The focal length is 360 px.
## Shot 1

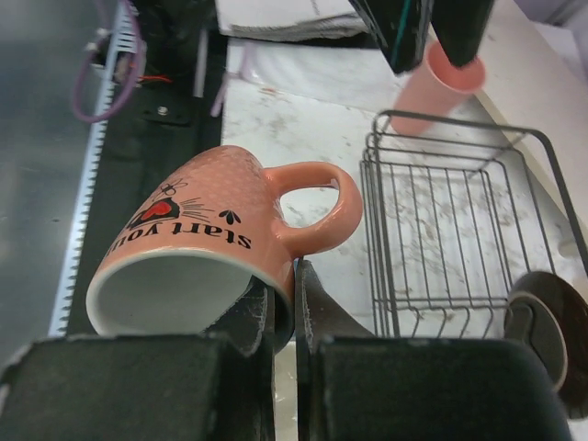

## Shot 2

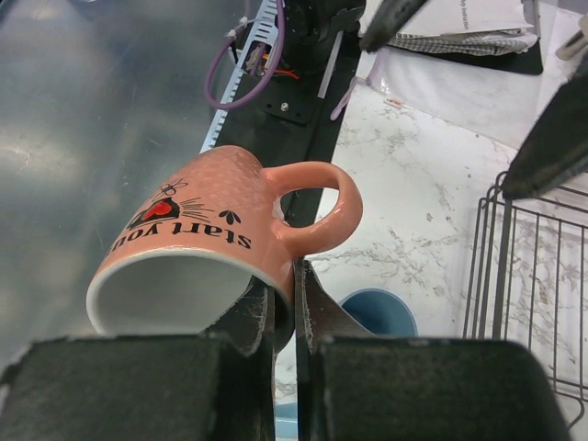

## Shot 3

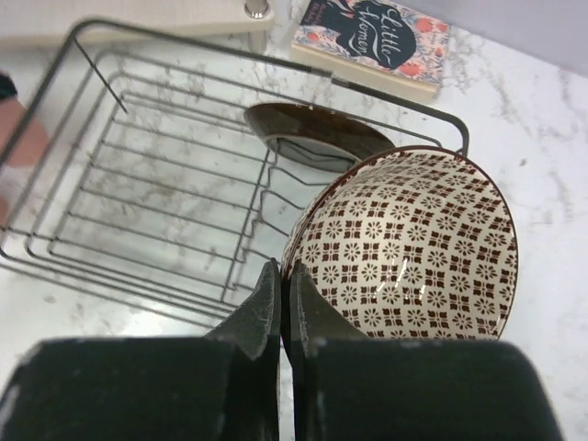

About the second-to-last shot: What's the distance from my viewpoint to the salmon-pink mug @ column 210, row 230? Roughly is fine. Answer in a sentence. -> The distance from the camera to the salmon-pink mug @ column 210, row 230 is 108 mm.
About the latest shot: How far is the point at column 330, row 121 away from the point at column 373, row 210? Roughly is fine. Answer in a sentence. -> The point at column 330, row 121 and the point at column 373, row 210 sit about 135 mm from each other.
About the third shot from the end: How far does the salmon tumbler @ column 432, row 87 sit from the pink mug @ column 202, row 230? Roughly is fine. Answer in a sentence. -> Between the pink mug @ column 202, row 230 and the salmon tumbler @ column 432, row 87, the distance is 435 mm.
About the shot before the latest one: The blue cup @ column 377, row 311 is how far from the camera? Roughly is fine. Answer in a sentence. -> Measured from the camera, the blue cup @ column 377, row 311 is 366 mm away.
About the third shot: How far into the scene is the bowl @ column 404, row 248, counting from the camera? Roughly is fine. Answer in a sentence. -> Seen from the camera, the bowl @ column 404, row 248 lies at a depth of 197 mm.
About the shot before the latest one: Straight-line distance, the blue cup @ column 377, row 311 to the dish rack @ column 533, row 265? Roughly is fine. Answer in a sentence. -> The distance from the blue cup @ column 377, row 311 to the dish rack @ column 533, row 265 is 237 mm.
